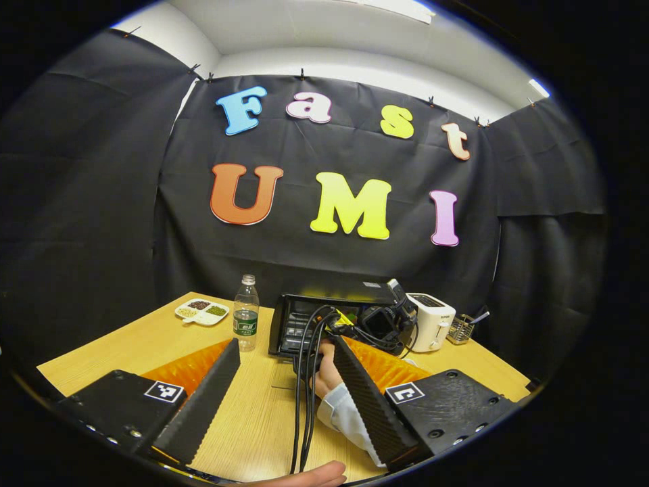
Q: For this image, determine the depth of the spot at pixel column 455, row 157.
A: 37.7 inches from the camera.
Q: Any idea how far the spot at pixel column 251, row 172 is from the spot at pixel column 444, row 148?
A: Around 40.3 inches.
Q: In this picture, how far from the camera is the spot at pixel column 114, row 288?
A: About 19.8 inches.
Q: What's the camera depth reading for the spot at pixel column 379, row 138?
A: It's about 35.8 inches away.
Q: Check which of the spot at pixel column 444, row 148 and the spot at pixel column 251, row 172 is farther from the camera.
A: It would be the spot at pixel column 444, row 148.
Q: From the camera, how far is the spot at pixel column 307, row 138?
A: Close to 34.0 inches.
